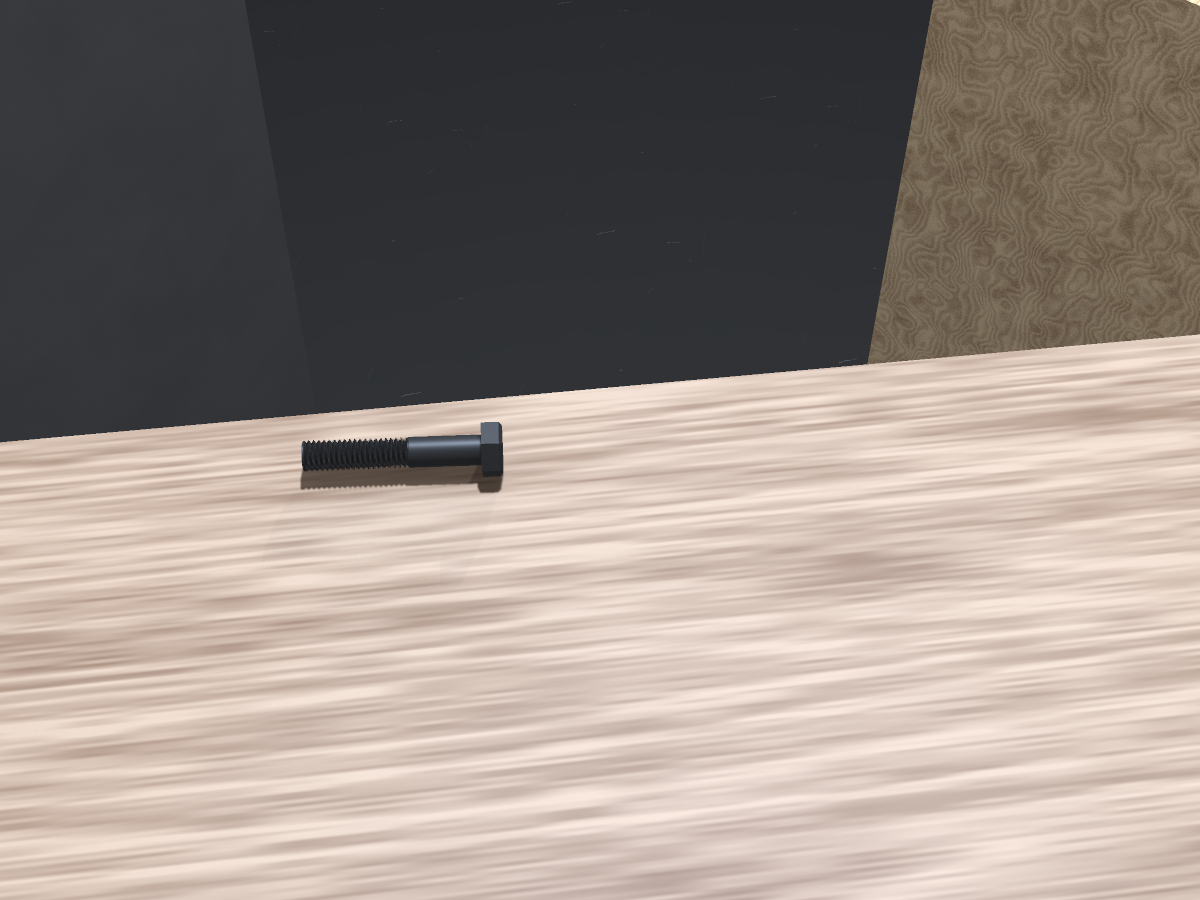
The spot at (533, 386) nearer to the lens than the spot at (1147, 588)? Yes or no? no
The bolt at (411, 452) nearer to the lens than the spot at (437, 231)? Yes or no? yes
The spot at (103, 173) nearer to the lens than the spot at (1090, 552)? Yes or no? no
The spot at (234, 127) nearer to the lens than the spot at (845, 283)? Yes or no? yes
